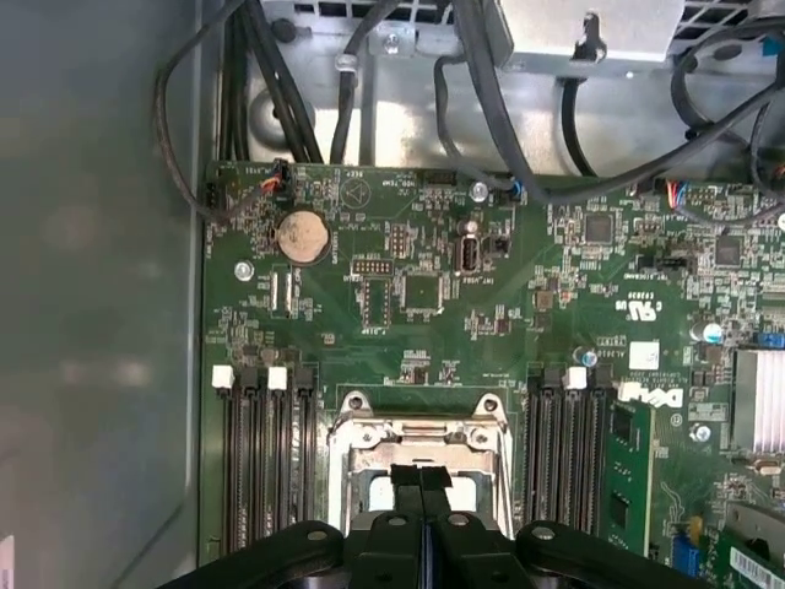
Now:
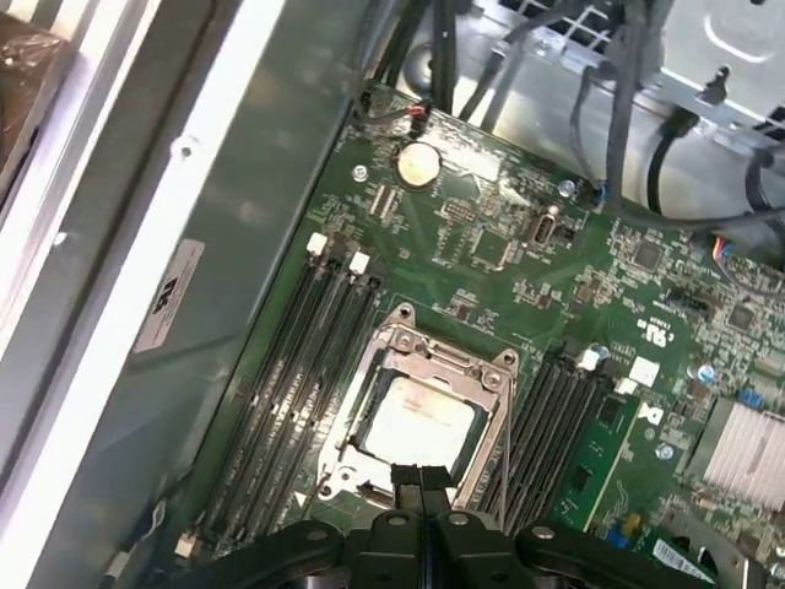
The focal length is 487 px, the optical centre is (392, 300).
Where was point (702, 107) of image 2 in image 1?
[583, 69]
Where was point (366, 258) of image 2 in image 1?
[283, 370]
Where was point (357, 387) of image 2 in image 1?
[337, 502]
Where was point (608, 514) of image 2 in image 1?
[666, 523]
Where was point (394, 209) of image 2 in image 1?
[297, 294]
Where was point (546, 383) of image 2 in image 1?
[541, 418]
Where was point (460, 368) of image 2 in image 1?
[439, 439]
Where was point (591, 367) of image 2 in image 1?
[583, 384]
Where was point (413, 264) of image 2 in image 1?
[344, 346]
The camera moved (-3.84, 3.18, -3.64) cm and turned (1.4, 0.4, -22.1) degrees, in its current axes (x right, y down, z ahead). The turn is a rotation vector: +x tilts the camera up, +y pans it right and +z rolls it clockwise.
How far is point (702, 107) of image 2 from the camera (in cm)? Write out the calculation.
Match in image 1: (583, 69)
Lens distortion: small
With the camera's turn undone = (583, 69) rotated by (-1.4, -0.4, 22.1) degrees = (647, 170)
Parallax in y = 170 - 107 = 63 px
Pixels from centre = 170 - 300 = -130 px
Depth = (focal length * move down - pixels from centre * move ahead) / parallax = (487 * 3.18 - (-130) * (-3.64)) / 63 = (1548.66 - 473.2) / 63 = 1075.46 / 63 = 17.1 cm
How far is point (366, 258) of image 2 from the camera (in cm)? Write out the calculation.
Match in image 1: (283, 370)
Lens distortion: small
With the camera's turn undone = (283, 370) rotated by (-1.4, -0.4, 22.1) degrees = (259, 335)
Parallax in x = 259 - 366 = -107 px
Pixels from centre = 259 - 392 = -133 px
Depth = (focal length * move right - pixels from centre * move ahead) / parallax = (487 * (-3.84) - (-133) * (-3.64)) / (-107) = (-1870.08 - 484.12) / (-107) = -2354.2 / (-107) = 22.0 cm
